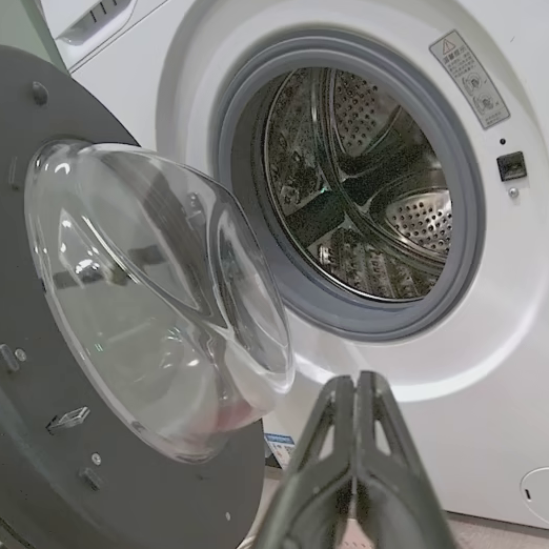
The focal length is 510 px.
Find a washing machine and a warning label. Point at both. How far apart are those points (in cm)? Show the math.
Washing machine: pixel (401, 78), depth ≈ 44.3 cm
Warning label: pixel (462, 65), depth ≈ 41.7 cm
Offset across the image ≈ 4.7 cm
Depth offset = 44.3 - 41.7 = 2.6 cm
Total distance = √(offset across the image² + depth offset²) = √(4.7² + 2.6²) = 5.4 cm
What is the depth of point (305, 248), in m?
0.720
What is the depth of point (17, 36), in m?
0.636
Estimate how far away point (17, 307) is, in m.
0.319
